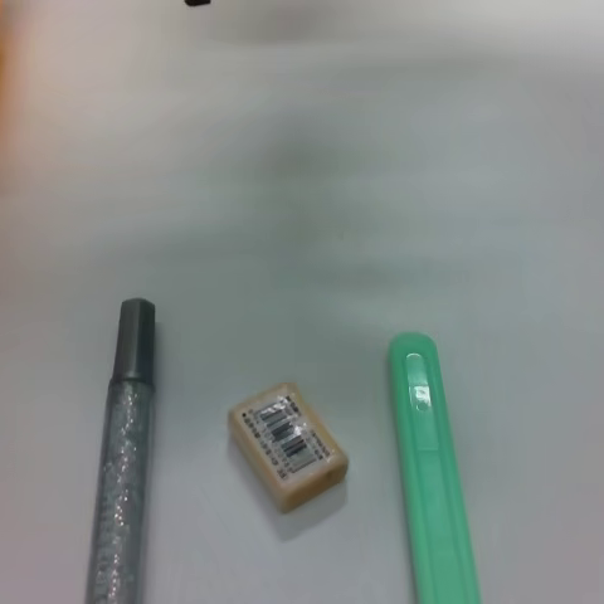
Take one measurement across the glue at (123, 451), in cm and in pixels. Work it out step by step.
True span ≈ 1.4 cm
Edges: (101, 450), (150, 453)
Span in the image = sqrt((150 - 101)^2 + (453 - 450)^2) = 49 px
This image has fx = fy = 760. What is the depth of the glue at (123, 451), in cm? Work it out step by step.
Depth = focal length * true span / span in the image = 760 * 1.4 / 49 = 21.7 cm
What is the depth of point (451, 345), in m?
0.26
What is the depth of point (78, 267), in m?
0.28
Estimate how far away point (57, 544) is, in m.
0.21
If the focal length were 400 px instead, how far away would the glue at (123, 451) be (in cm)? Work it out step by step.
Depth = focal length * true span / span in the image = 400 * 1.4 / 49 = 11.4 cm
